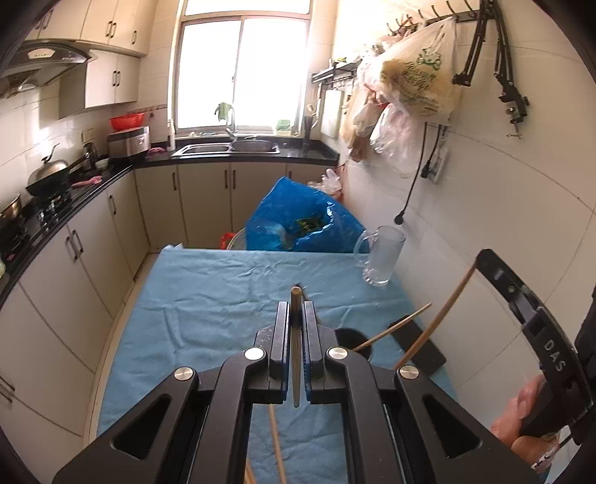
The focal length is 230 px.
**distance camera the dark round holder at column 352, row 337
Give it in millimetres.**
360 millimetres

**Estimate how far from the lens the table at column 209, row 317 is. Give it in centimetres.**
45.7 centimetres

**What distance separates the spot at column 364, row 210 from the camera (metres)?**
1.096 metres

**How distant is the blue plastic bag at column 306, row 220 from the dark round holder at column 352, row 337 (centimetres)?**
65.6 centimetres

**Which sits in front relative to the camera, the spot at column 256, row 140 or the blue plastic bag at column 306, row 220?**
The blue plastic bag at column 306, row 220

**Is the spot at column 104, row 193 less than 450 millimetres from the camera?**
No

